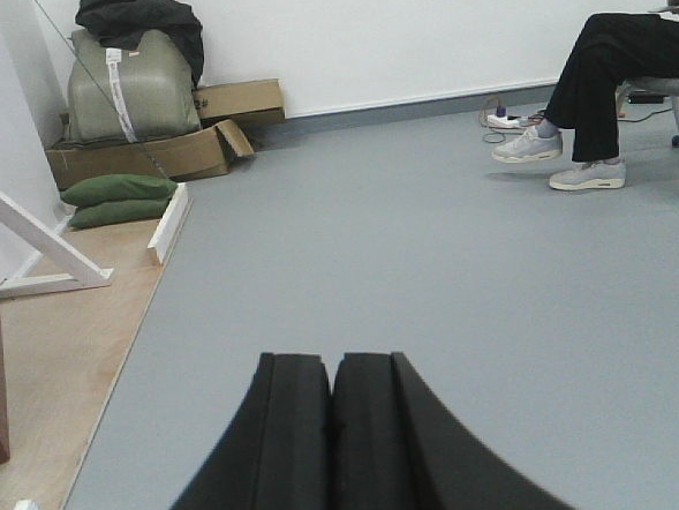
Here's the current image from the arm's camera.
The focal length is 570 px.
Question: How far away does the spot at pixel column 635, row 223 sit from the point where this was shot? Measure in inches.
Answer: Approximately 79.2 in

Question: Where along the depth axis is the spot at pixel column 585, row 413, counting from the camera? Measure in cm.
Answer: Approximately 128.6 cm

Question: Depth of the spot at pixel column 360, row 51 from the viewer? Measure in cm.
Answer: Approximately 321.0 cm

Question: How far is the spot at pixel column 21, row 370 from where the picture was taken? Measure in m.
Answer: Approximately 1.631 m

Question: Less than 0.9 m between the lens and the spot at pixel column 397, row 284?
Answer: No

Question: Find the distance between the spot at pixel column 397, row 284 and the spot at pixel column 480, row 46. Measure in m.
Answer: Approximately 1.993 m

